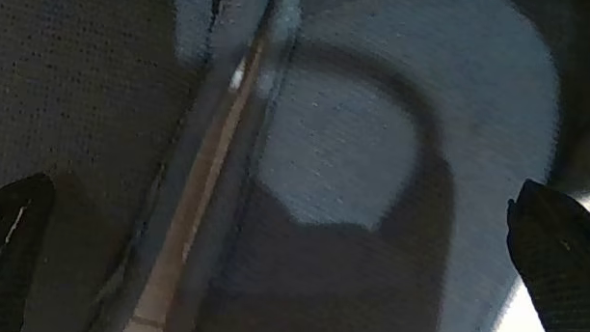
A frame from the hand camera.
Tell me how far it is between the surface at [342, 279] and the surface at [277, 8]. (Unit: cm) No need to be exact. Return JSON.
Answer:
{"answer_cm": 7}
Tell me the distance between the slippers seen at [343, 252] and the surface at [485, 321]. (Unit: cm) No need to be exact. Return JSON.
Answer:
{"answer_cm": 4}
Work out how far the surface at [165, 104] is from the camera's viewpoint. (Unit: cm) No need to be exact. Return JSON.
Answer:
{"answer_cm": 15}
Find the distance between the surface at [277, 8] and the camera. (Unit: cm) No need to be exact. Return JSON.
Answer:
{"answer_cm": 15}
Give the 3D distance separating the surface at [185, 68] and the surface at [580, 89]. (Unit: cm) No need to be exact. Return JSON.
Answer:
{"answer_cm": 10}
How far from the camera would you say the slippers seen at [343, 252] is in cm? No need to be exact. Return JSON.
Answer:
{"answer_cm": 16}
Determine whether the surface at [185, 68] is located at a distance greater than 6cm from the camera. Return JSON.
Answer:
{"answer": true}
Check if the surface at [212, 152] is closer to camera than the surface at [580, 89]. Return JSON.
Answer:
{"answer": true}
